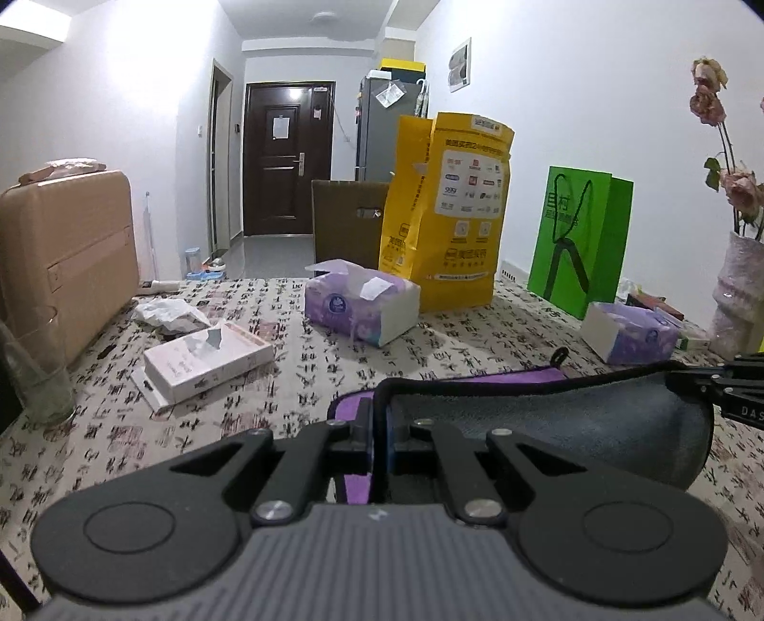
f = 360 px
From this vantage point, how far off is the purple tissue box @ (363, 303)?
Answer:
43.7 centimetres
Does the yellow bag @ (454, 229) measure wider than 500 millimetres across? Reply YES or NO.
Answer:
NO
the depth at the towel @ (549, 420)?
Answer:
18.8 centimetres
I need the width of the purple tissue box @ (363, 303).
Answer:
9.7 centimetres
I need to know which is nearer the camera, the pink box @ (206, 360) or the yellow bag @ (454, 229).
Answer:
the pink box
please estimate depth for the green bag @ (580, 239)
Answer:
56.8 centimetres
